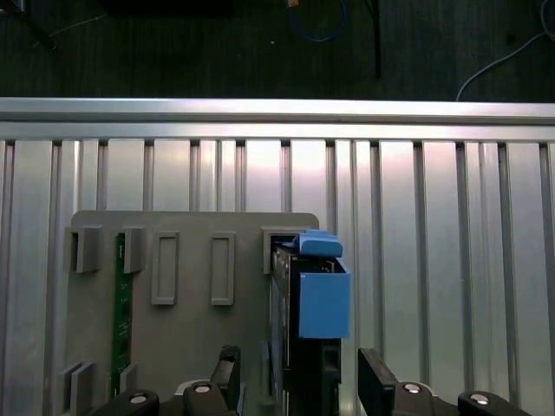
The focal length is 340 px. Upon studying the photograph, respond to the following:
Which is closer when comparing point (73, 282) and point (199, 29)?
point (73, 282)

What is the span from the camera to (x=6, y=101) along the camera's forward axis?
0.290 m

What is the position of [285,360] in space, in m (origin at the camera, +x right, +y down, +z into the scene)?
(0.003, 0.061, 0.141)

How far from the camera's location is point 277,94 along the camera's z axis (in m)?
1.131

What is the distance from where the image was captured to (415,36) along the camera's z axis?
1.185 meters

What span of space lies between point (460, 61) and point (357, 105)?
44.69 inches

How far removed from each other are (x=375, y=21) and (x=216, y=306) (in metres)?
1.099

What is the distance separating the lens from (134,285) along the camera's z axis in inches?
11.02

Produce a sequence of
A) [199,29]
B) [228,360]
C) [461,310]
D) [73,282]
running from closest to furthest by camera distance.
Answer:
[228,360] < [73,282] < [461,310] < [199,29]

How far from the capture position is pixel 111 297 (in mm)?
279

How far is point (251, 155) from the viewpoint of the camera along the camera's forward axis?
30.0cm

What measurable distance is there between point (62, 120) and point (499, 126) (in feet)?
1.291

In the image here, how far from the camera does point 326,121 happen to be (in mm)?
309

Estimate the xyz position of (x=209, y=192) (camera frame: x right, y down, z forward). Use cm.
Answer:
(-5.9, -1.7, 29.6)

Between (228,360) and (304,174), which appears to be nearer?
(228,360)

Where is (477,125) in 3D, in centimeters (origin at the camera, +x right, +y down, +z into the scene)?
(18.4, -8.0, 31.4)

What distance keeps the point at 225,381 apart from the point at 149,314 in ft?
0.631

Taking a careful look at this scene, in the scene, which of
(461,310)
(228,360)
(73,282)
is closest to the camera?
(228,360)

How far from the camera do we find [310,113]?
0.303m

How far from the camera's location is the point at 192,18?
3.730 ft

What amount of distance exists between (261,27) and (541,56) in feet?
3.292

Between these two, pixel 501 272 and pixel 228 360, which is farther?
pixel 501 272

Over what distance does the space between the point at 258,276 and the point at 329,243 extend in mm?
159
